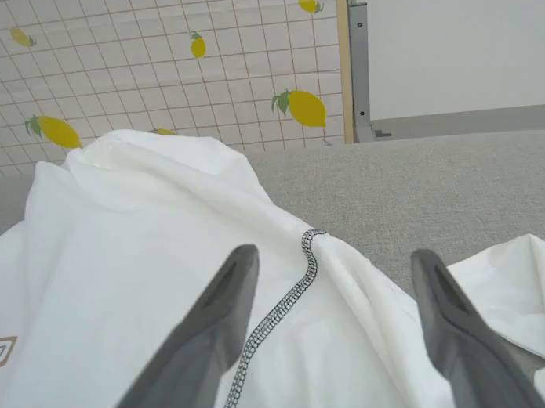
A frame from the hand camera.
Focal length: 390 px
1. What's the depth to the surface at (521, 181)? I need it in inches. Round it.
Maybe 11 in.
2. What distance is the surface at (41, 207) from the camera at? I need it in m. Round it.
The depth is 0.32 m.
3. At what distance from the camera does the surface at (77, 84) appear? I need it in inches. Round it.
36 in.
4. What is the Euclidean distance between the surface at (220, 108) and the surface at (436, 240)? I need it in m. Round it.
Estimated: 0.73 m.
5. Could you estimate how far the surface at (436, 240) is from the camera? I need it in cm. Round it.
Maybe 24 cm.
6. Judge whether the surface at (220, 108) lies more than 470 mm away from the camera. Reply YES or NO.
YES
